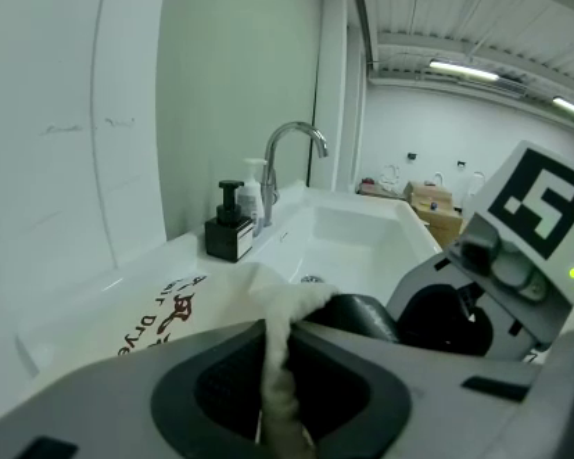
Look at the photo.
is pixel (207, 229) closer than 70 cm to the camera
Yes

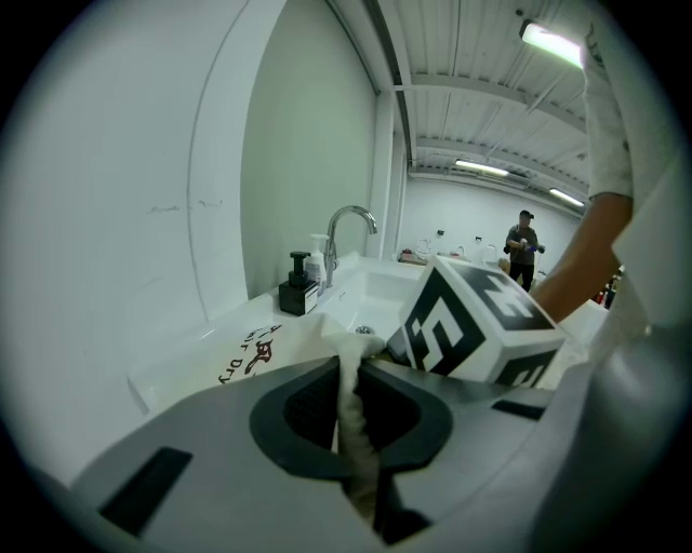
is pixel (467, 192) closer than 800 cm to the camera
Yes

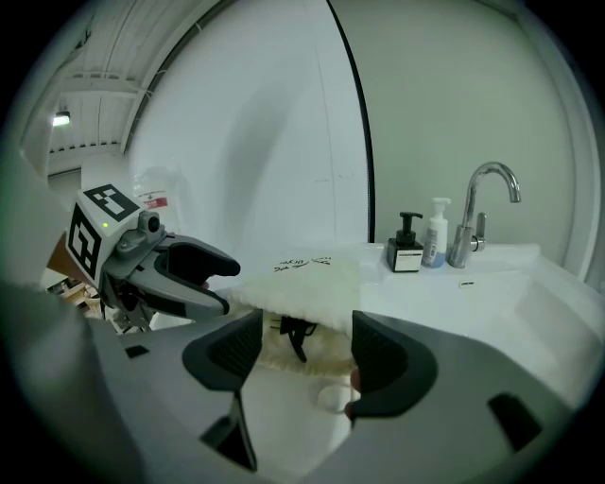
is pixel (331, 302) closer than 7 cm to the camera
No

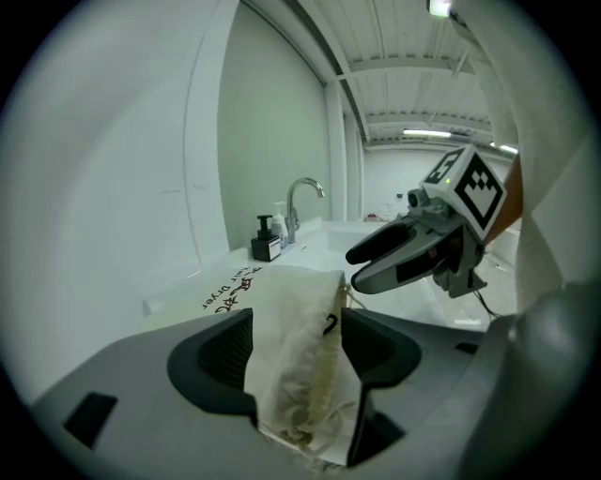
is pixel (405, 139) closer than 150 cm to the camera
No

